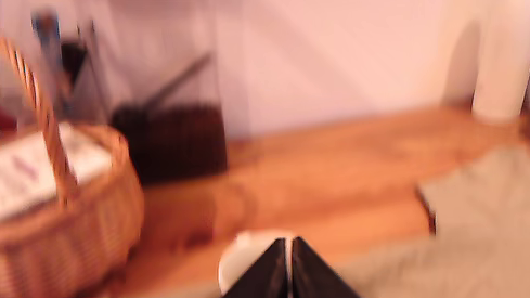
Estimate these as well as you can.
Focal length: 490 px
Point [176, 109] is 7.4 cm above the table.
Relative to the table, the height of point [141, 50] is 15.7 cm.
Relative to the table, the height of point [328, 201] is 0.0 cm.
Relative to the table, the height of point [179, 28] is 17.9 cm.
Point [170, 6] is 20.8 cm above the table.
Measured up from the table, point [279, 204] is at 0.0 cm.
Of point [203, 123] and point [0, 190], point [0, 190] is higher.
